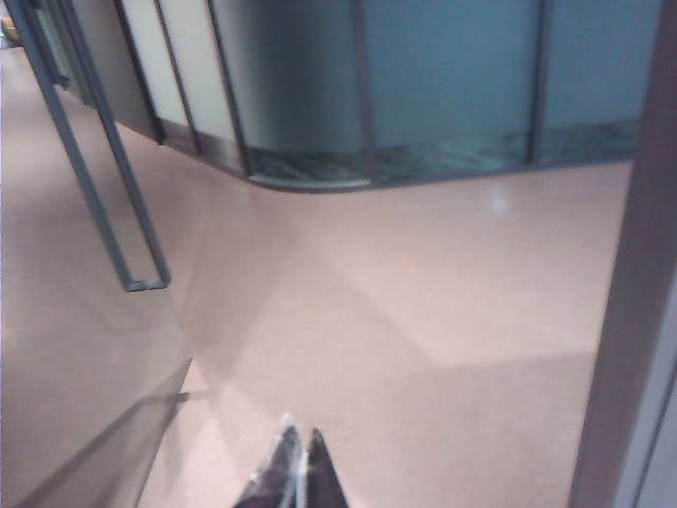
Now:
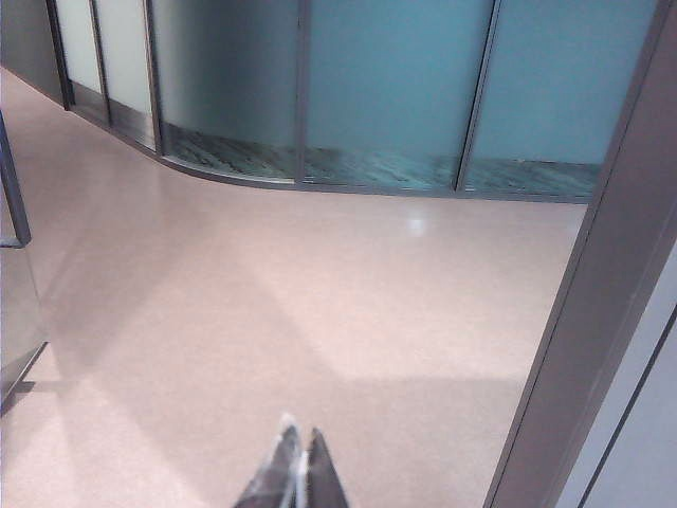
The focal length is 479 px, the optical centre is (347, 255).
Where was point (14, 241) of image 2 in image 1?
[159, 283]
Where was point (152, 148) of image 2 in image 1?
[240, 170]
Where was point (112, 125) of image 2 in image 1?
[201, 153]
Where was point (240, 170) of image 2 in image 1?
[319, 178]
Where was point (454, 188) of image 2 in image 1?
[528, 162]
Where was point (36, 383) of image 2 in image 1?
[190, 393]
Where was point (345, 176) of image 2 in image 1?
[417, 167]
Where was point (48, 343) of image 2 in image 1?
[192, 358]
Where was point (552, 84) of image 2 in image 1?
[620, 39]
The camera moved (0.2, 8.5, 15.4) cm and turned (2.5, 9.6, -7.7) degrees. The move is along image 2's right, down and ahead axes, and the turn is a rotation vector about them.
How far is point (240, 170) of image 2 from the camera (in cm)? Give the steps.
Match in image 1: (319, 178)
Lens distortion: small
Corrected for the turn = (319, 178) rotated by (-2.5, -9.6, 7.7) degrees = (247, 189)
Disparity in y = 189 - 170 = 19 px
Pixels from centre = 189 - 255 = -66 px
Depth = (focal length · move down - pixels from centre · move ahead) / disparity = (479 · 8.5 - (-66) · 15.4) / 19 = (4071.5 - (-1016.4)) / 19 = 5087.9 / 19 = 267.8 cm
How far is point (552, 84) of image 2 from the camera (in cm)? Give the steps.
Match in image 1: (620, 39)
Lens distortion: small
Corrected for the turn = (620, 39) rotated by (-2.5, -9.6, 7.7) degrees = (541, 109)
Disparity in y = 109 - 84 = 25 px
Pixels from centre = 109 - 255 = -146 px
Depth = (focal length · move down - pixels from centre · move ahead) / disparity = (479 · 8.5 - (-146) · 15.4) / 25 = (4071.5 - (-2248.4)) / 25 = 6319.9 / 25 = 252.8 cm
